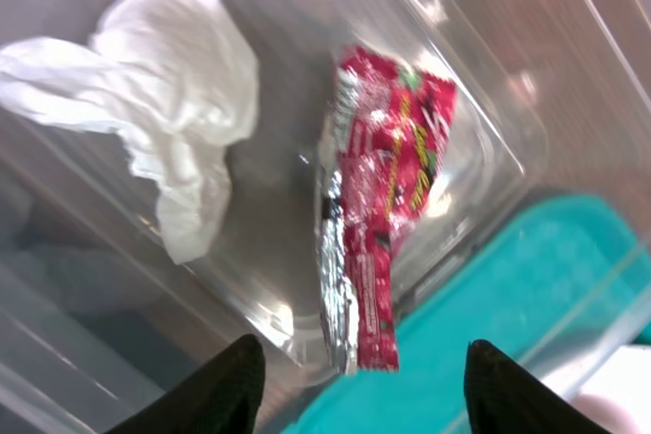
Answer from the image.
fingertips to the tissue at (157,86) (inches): 4.2
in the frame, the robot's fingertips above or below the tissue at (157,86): below
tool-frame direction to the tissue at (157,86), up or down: up
